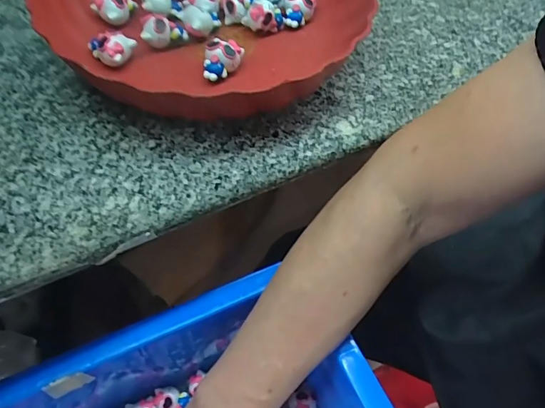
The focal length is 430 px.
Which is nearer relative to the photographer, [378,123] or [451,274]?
[378,123]

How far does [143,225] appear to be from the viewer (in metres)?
0.25

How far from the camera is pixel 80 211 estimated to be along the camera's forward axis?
25.4 centimetres

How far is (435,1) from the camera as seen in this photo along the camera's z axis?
0.41 meters

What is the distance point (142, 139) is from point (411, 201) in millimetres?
180

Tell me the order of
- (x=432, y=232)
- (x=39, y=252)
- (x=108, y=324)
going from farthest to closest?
(x=108, y=324)
(x=432, y=232)
(x=39, y=252)

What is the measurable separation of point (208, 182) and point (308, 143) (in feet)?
0.24

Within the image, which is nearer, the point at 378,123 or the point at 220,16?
the point at 378,123

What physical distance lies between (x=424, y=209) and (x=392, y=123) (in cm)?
7.6

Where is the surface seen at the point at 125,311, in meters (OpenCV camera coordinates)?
(-0.284, 0.208, 0.837)

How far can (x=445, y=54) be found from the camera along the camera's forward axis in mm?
363

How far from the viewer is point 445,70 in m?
0.35

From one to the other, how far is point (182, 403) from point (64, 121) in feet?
0.86

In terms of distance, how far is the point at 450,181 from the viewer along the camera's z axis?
242 millimetres

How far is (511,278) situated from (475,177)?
178mm

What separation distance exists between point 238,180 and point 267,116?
5.8 cm

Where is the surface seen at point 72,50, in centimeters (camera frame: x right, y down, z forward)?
(-15.1, -11.6, 32.7)

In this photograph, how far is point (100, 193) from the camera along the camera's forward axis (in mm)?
261

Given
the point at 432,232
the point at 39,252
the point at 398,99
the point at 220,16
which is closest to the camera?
the point at 39,252

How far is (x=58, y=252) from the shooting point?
0.24 meters

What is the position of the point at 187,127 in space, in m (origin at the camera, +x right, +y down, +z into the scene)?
(-0.058, -0.053, 0.297)

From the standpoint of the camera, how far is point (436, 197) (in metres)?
0.26

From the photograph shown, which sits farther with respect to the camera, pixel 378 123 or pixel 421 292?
pixel 421 292
